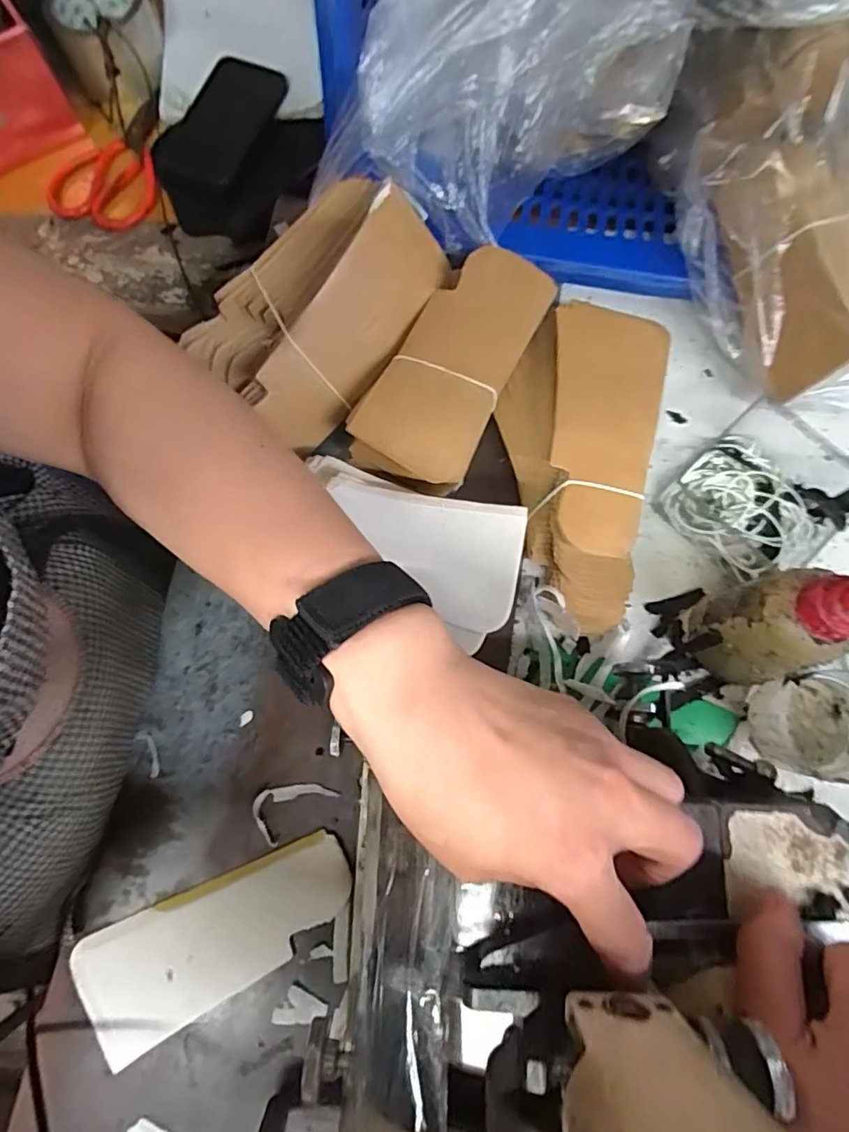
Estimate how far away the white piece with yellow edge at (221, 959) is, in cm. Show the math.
Opposite edges: (84, 1013), (351, 879)
Actual span ~ 18.8 cm
Span in the image = sqrt((351 - 84)**2 + (1013 - 879)**2) = 299 px
Focal length ~ 550 px
Depth = focal length * actual span / span in the image = 550 * 18.8 / 299 = 34.6 cm
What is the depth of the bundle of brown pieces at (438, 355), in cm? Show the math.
Opposite edges: (504, 249), (390, 475)
Actual span ~ 18.1 cm
Span in the image = sqrt((504 - 390)**2 + (475 - 249)**2) = 253 px
Depth = focal length * actual span / span in the image = 550 * 18.1 / 253 = 39.3 cm
